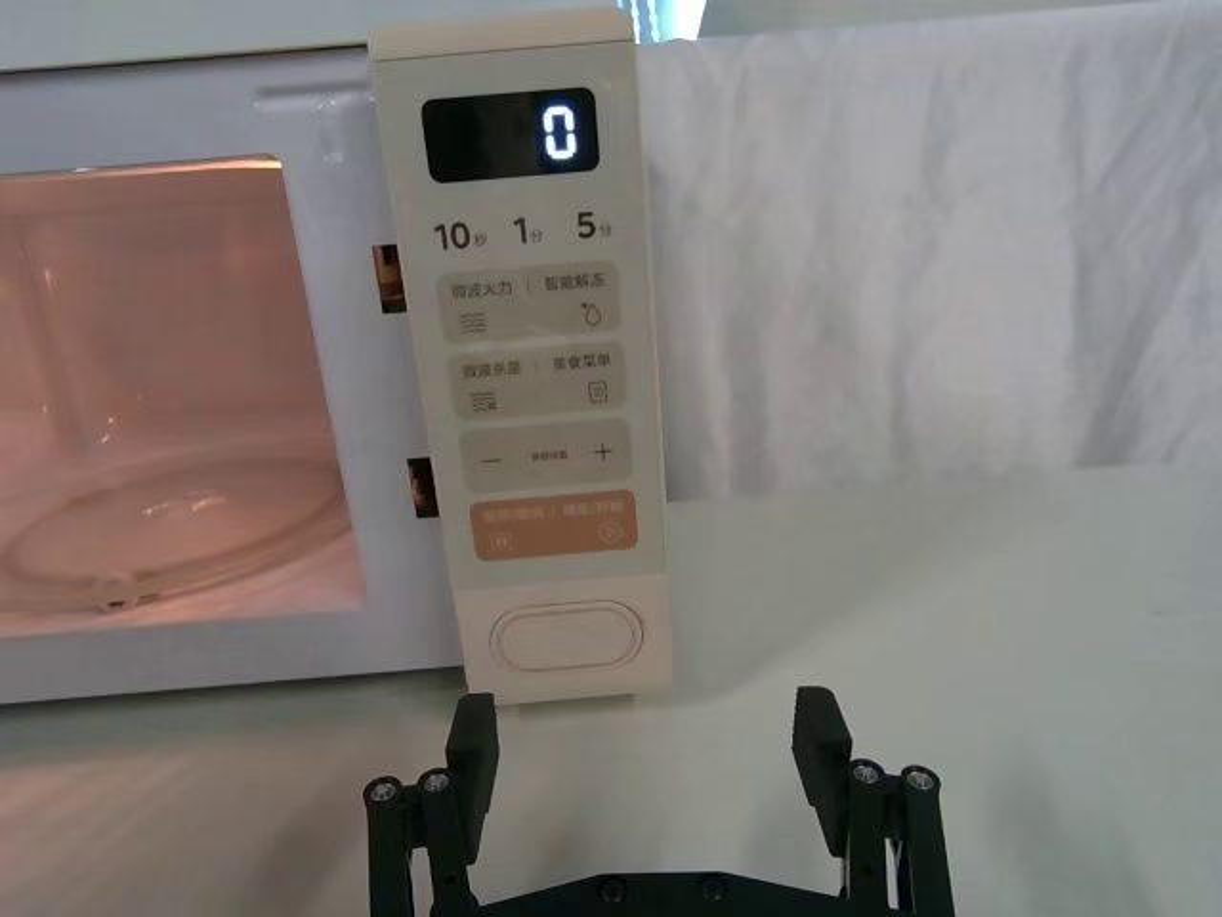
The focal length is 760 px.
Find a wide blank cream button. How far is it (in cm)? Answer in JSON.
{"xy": [583, 635], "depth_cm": 28.3}
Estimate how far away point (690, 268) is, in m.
0.55
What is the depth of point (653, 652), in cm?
28.8
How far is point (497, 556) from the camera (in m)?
0.27
